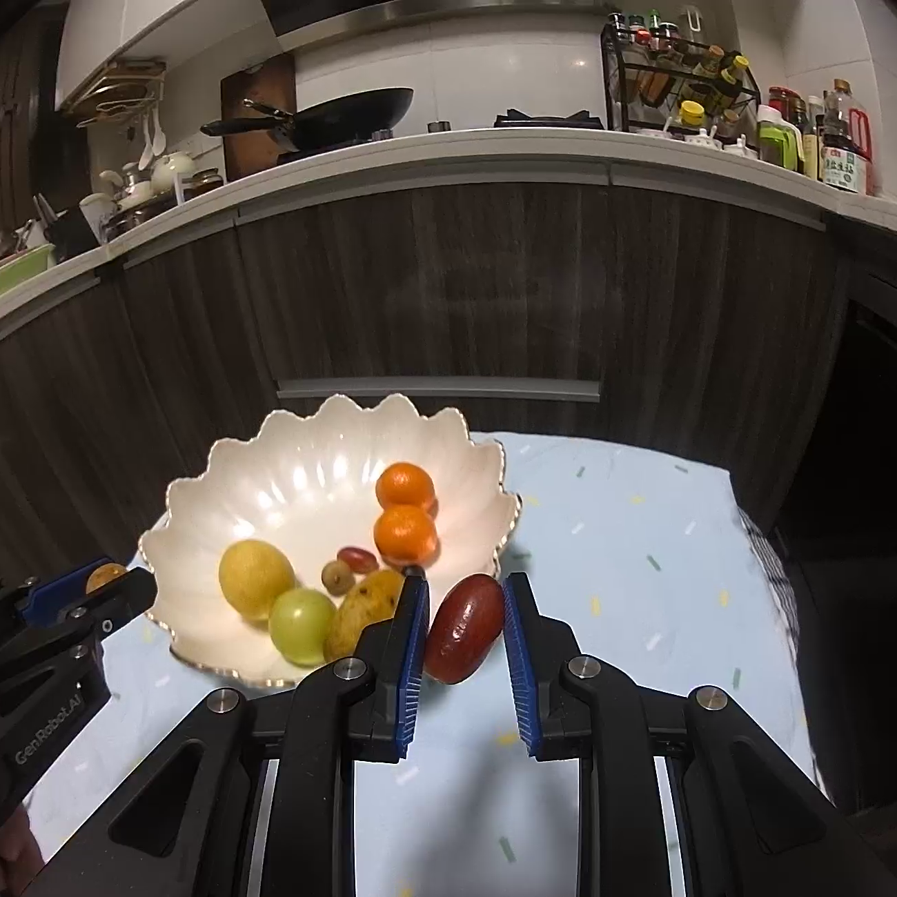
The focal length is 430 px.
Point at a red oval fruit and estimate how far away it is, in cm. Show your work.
Pixel: (466, 624)
Edge pixels: (437, 612), (491, 645)
Size in the image = sqrt((491 - 437)^2 + (645 - 612)^2) = 63 px
Physical size: about 1.7 cm
Depth = focal length * physical size / size in the image = 430 * 1.7 / 63 = 11.6 cm
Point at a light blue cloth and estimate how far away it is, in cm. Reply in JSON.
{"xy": [631, 543], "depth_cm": 31.2}
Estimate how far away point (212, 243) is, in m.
0.564
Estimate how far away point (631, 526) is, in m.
0.325
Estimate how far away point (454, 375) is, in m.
0.670
